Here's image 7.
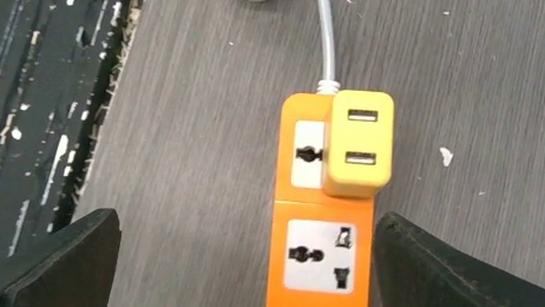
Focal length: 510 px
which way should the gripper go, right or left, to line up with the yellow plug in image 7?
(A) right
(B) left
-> A
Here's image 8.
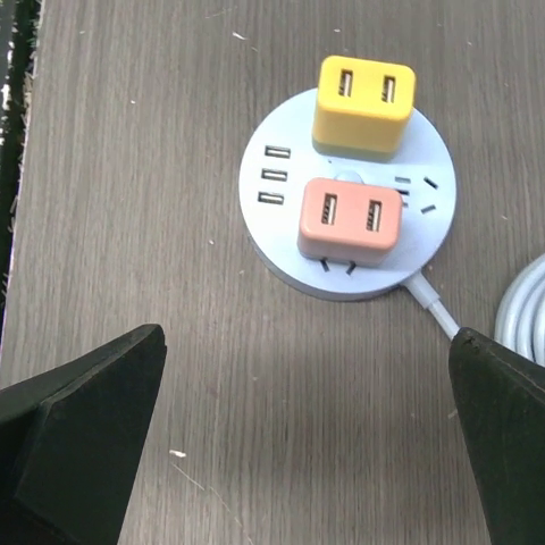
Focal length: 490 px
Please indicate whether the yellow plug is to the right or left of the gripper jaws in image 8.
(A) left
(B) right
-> B
